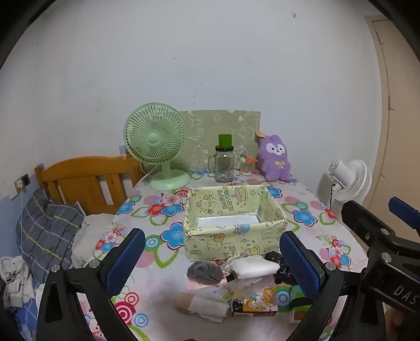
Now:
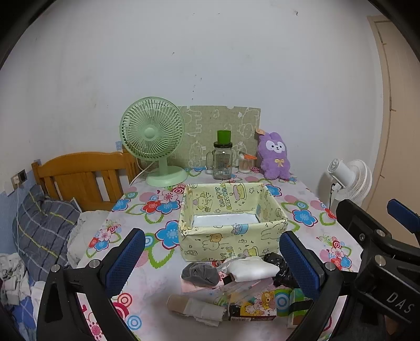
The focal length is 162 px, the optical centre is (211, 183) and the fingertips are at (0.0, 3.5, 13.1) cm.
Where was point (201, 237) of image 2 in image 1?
[205, 237]
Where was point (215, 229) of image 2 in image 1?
[218, 229]
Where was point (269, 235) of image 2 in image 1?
[269, 235]
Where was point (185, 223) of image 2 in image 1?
[190, 224]
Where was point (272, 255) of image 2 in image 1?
[272, 253]
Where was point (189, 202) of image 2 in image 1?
[193, 205]
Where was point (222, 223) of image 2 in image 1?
[225, 223]
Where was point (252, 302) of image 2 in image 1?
[254, 298]
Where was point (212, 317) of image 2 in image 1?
[216, 313]
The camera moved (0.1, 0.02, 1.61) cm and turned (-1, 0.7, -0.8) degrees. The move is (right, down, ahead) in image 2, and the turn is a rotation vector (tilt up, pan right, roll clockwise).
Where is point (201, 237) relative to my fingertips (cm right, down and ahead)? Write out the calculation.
In image 1: (205, 237)
Lens distortion: small
With the camera's turn undone = (205, 237) rotated by (1, -0.7, 0.8) degrees = (202, 234)
Shift in y = 234 − 237 = -3 px, too small to triangulate
Depth ≈ 25.3 cm
Right of the camera ≈ -1.6 cm
Down from the camera ≈ 8.8 cm
Offset = (right, down, depth) − fingertips = (-1.6, 8.8, 25.3) − (0.0, 3.5, 13.1) = (-1.6, 5.3, 12.2) cm
Between the fingers? no
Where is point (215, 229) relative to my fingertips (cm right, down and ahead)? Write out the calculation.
In image 1: (218, 229)
Lens distortion: small
With the camera's turn undone = (218, 229) rotated by (1, -0.7, 0.8) degrees = (215, 226)
Shift in y = 226 − 229 = -3 px, too small to triangulate
Depth ≈ 24.9 cm
Right of the camera ≈ 0.5 cm
Down from the camera ≈ 7.2 cm
Offset = (right, down, depth) − fingertips = (0.5, 7.2, 24.9) − (0.0, 3.5, 13.1) = (0.5, 3.7, 11.8) cm
Between the fingers? no
